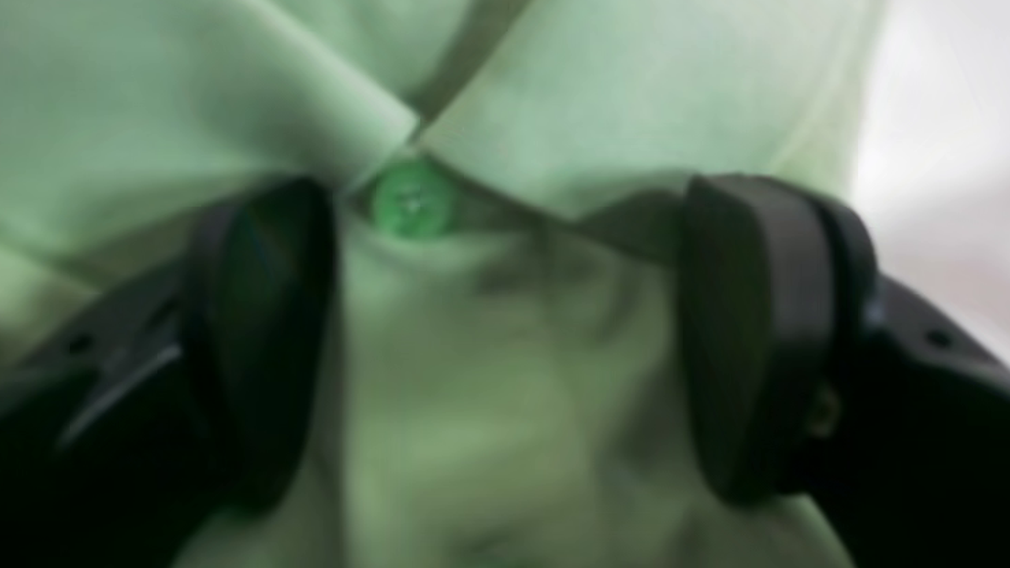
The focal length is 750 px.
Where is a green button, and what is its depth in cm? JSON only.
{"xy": [413, 190], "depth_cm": 10.5}
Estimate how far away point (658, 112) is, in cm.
11.1
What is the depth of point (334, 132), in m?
0.101
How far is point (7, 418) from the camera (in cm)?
6.2
